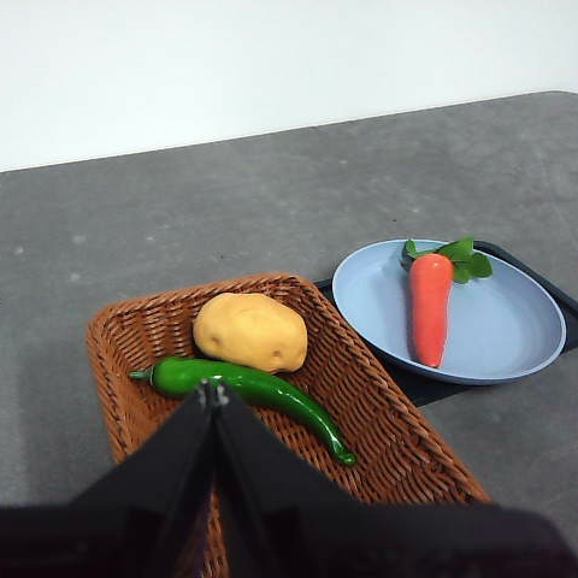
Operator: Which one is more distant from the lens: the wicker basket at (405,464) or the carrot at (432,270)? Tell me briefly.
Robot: The carrot, by depth.
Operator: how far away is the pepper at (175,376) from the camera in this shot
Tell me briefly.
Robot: Depth: 0.419 metres.
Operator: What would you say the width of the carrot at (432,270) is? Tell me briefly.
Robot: It's about 0.029 metres across.
